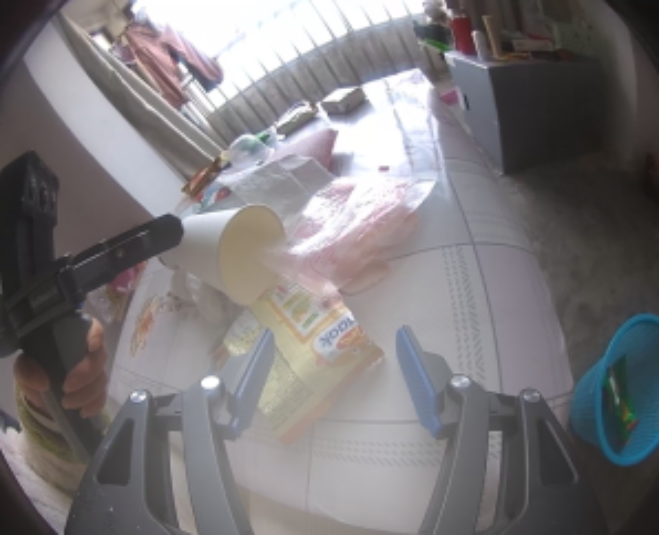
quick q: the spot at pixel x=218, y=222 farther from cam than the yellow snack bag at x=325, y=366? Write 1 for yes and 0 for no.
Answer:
1
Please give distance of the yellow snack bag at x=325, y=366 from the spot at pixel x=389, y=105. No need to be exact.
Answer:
35 cm
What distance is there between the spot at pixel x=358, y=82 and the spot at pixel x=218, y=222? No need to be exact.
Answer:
203 cm
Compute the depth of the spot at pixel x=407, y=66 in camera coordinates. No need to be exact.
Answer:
138 cm
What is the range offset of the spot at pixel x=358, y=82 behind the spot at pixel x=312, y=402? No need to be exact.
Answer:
145 cm
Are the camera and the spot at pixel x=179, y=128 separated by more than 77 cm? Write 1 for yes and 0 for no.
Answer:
1
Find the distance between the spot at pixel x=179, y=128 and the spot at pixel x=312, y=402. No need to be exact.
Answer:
155 cm
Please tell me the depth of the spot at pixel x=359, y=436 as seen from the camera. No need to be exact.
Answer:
11 cm
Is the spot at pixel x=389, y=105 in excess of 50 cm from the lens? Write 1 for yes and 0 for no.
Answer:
0
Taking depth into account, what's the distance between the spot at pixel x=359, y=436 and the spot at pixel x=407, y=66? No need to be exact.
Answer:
214 cm
